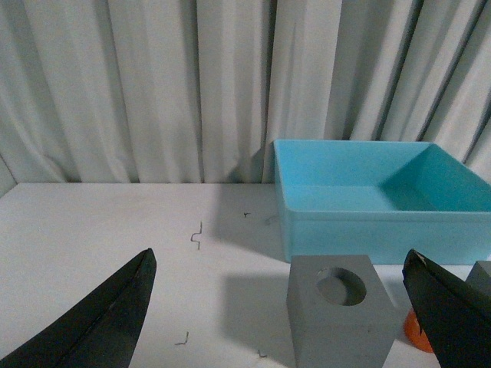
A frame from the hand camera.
forward fingertip travel left to the recessed cube at x=345, y=325 - 10.0 cm
the recessed cube at x=345, y=325 L-R distance from jaws - 8.2 cm to the right
Image vertical correction to aim the gripper at the recessed cube at x=345, y=325 - down
